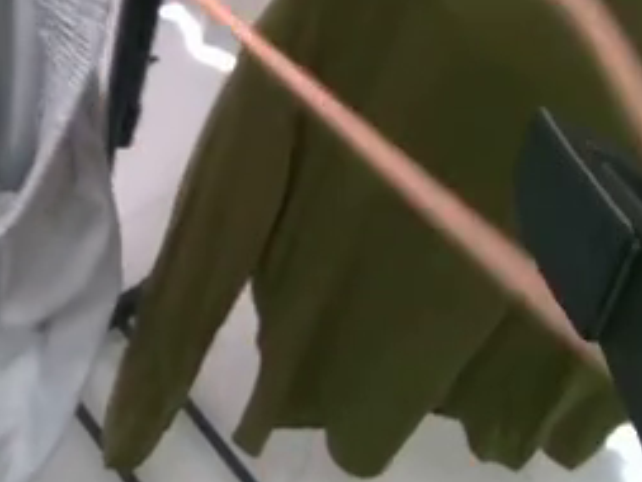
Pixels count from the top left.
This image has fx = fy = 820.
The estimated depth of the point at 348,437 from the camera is 788 millimeters.
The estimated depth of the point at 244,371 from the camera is 1384 millimeters.
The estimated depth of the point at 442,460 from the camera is 1403 millimeters.
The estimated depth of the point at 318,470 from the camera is 1317 millimeters.
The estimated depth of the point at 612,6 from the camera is 475 millimeters.
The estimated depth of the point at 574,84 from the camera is 504 millimeters.
